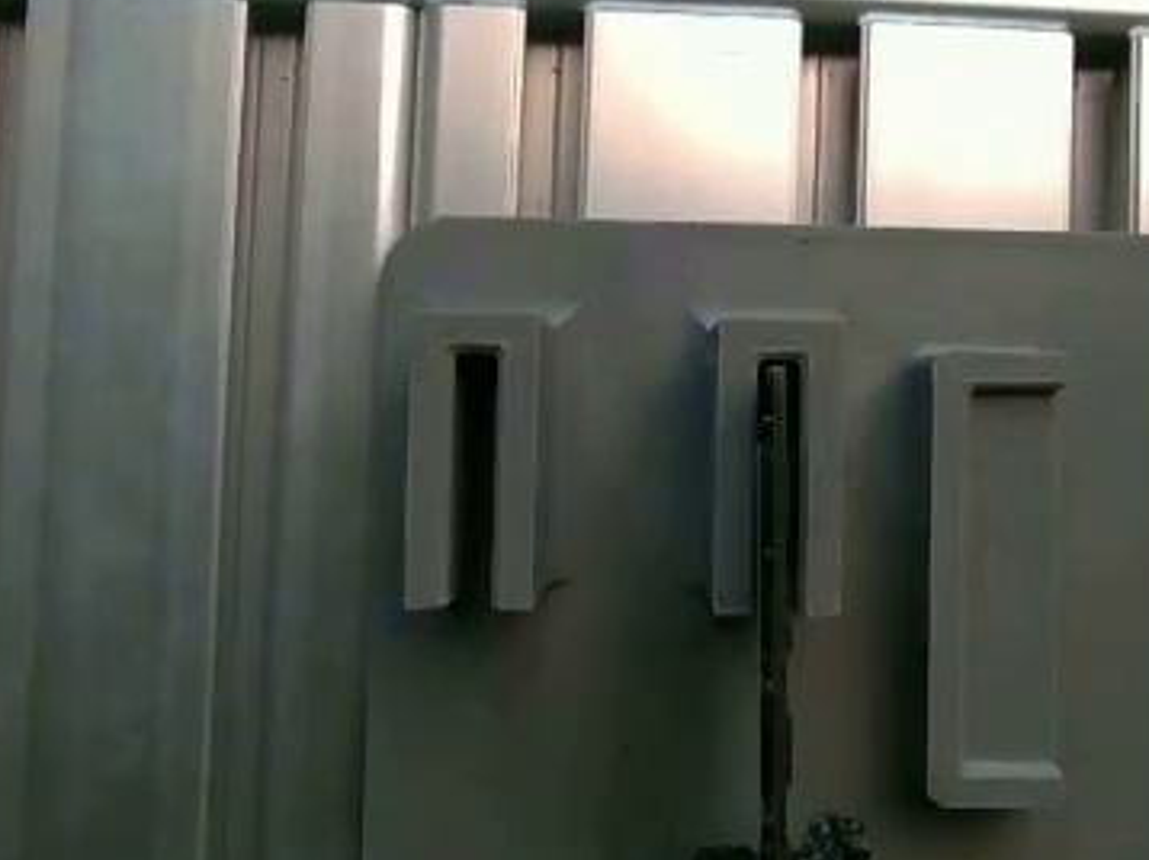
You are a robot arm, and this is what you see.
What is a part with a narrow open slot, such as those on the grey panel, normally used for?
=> Such a part is normally used to hold or guide a thin item inserted into its slot.
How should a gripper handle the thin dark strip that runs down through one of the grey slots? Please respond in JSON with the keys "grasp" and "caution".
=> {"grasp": "Grip the exposed part of the strip below the slot with light, even pressure.", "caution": "Move it along the direction of the slot and avoid bending it against the slot walls."}
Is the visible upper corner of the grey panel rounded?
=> Yes, the visible upper corner of the grey panel is rounded.
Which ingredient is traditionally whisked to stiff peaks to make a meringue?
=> Egg whites
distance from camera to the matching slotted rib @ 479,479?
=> That's 160 mm.
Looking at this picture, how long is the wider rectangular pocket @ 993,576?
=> I make the wider rectangular pocket @ 993,576 about 58 mm.
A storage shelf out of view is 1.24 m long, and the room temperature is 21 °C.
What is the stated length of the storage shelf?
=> The stated length of the storage shelf is 1.24 m.
